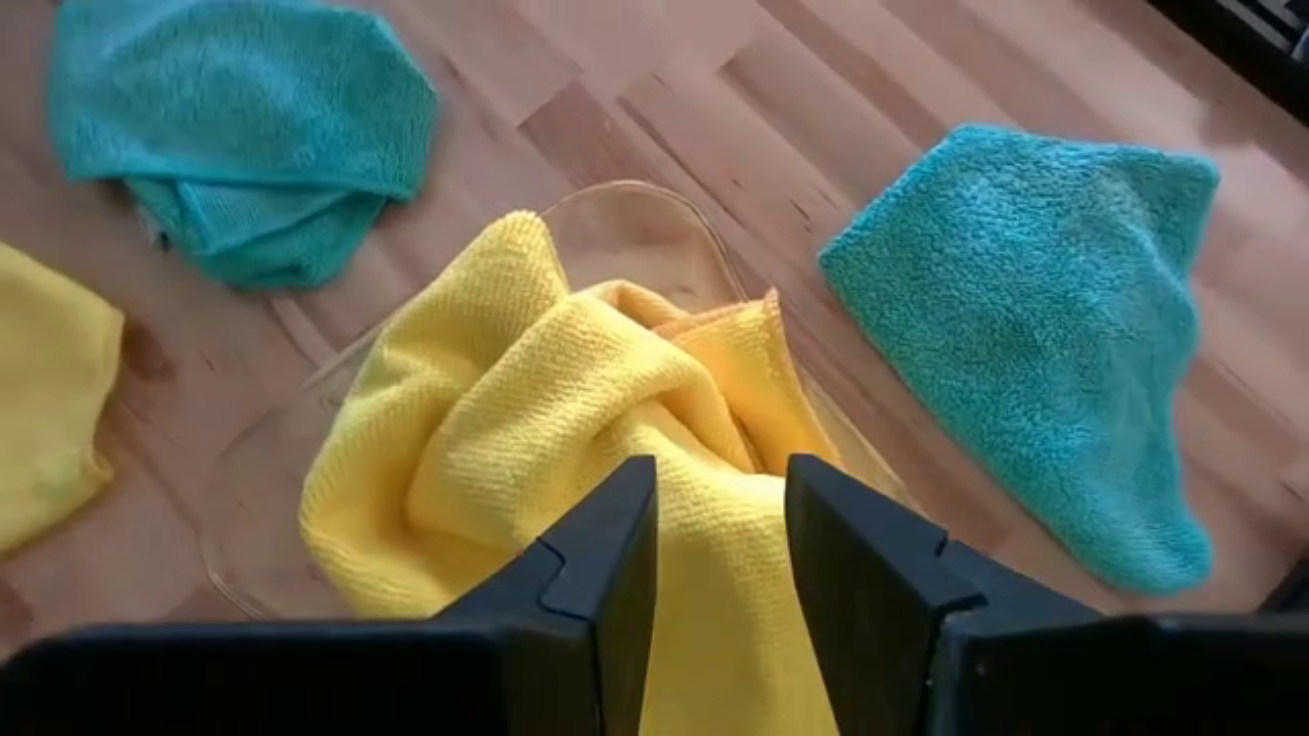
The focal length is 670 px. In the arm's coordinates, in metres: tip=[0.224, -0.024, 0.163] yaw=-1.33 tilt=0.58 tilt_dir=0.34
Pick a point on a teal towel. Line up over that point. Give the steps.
Teal towel: pixel (248, 105)
Where the gripper would land: (724, 494)
Gap right in the picture ≈ -0.209 m
Gap up in the picture ≈ 0.175 m
Picture right, in the arm's axes = (cos(yaw), sin(yaw)) = (cos(-1.33), sin(-1.33)) = (0.238, -0.971)
Picture up, in the arm's axes = (-sin(yaw), cos(yaw)) = (0.971, 0.238)
Move = gap right × picture right + gap up × picture up = -0.209 × (0.238, -0.971) + 0.175 × (0.971, 0.238) = (0.120, 0.245) m
Goal = tip + move = (0.224, -0.024) + (0.120, 0.245) = (0.344, 0.221) m
Length of the move = √(0.120² + 0.245²) = 0.273 m
Already lined up (within 0.02 m)? 0.273 ≥ 0.02, so no
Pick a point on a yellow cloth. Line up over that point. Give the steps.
Yellow cloth: pixel (62, 328)
Where the gripper would land: (724, 494)
Gap right in the picture ≈ -0.289 m
Gap up in the picture ≈ 0.075 m
Picture right, in the arm's axes = (cos(yaw), sin(yaw)) = (cos(-1.33), sin(-1.33)) = (0.238, -0.971)
Picture up, in the arm's axes = (-sin(yaw), cos(yaw)) = (0.971, 0.238)
Move = gap right × picture right + gap up × picture up = -0.289 × (0.238, -0.971) + 0.075 × (0.971, 0.238) = (0.004, 0.298) m
Goal = tip + move = (0.224, -0.024) + (0.004, 0.298) = (0.228, 0.274) m
Length of the move = √(0.004² + 0.298²) = 0.298 m
Already lined up (within 0.02 m)? 0.298 ≥ 0.02, so no
